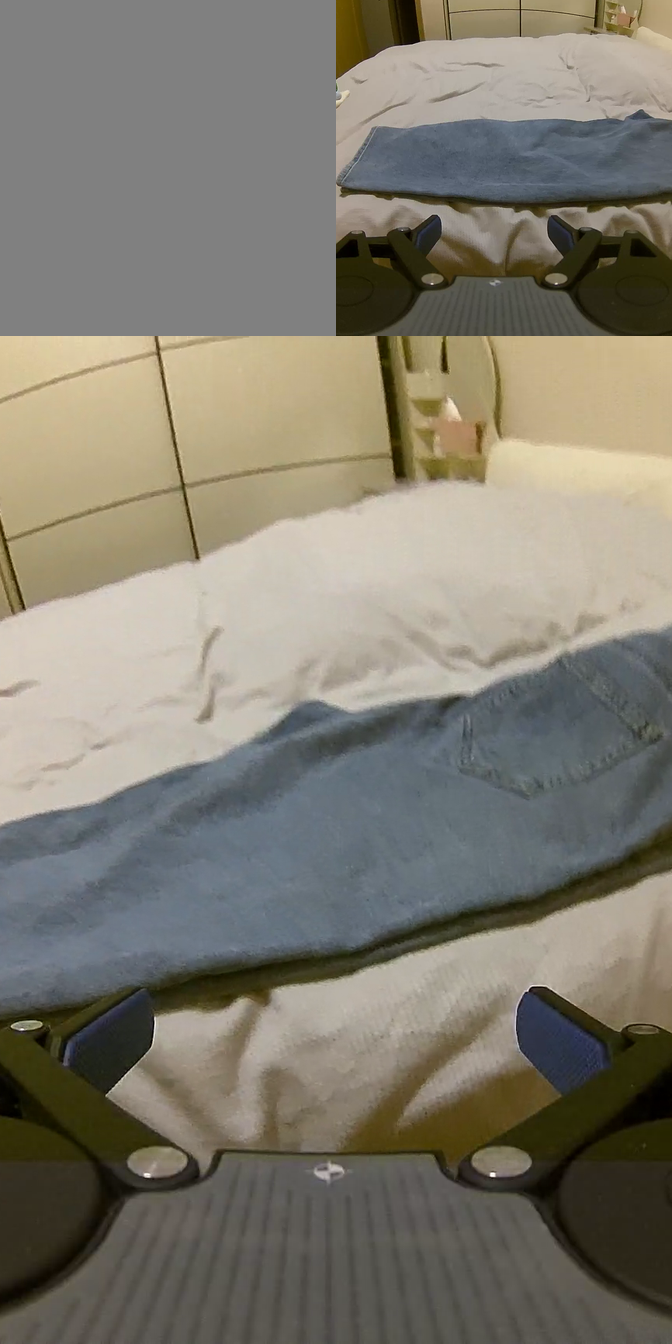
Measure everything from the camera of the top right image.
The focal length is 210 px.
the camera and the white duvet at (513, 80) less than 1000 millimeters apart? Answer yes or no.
yes
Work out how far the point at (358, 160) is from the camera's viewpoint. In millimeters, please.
322
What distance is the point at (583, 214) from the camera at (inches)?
10.3
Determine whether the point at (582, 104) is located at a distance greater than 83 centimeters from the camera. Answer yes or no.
no
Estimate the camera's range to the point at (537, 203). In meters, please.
0.268
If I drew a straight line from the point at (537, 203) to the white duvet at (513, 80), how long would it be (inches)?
19.3
